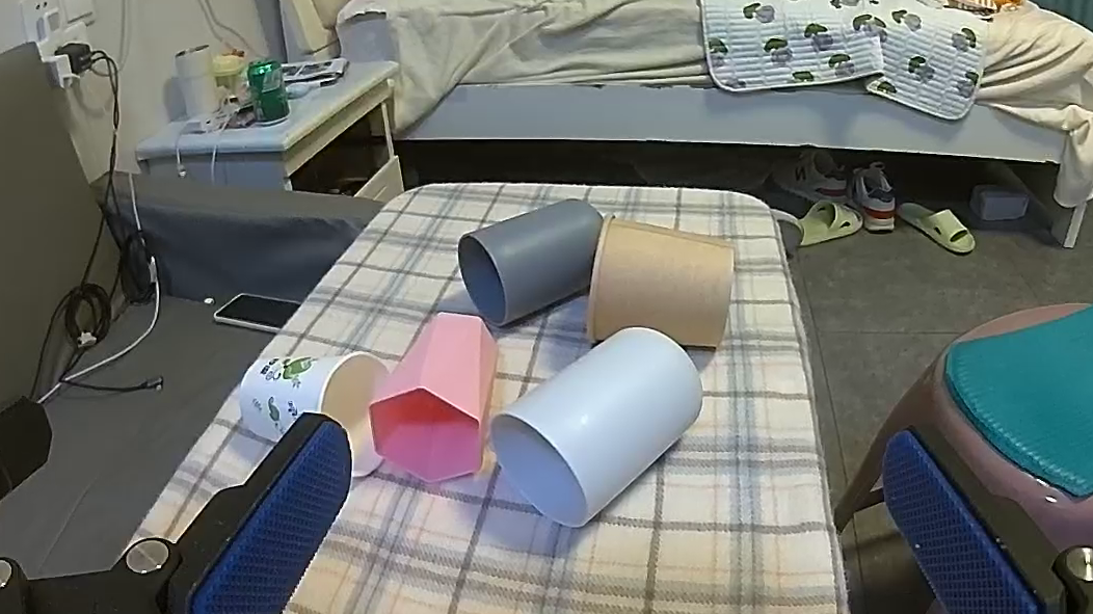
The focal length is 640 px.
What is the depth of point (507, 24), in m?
1.393
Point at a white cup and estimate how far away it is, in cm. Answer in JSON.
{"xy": [588, 431], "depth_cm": 29.3}
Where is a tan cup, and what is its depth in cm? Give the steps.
Position in the image: (669, 282)
Opposite edges: (592, 277), (729, 300)
Span in pixels = √((729 − 592)² + (300 − 277)²) = 139 px
Actual span ≈ 8.8 cm
Depth = focal length × actual span / span in pixels = 640 × 8.8 / 139 = 40.5 cm
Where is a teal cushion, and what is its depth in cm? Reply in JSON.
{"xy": [1078, 399], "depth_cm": 41.9}
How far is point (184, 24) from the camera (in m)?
1.081
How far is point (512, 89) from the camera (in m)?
1.429
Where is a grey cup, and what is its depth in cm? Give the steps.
Position in the image: (525, 263)
Opposite edges: (521, 215), (551, 304)
Span in pixels = √((551 − 521)² + (304 − 215)²) = 94 px
Actual span ≈ 6.8 cm
Depth = focal length × actual span / span in pixels = 640 × 6.8 / 94 = 46.3 cm
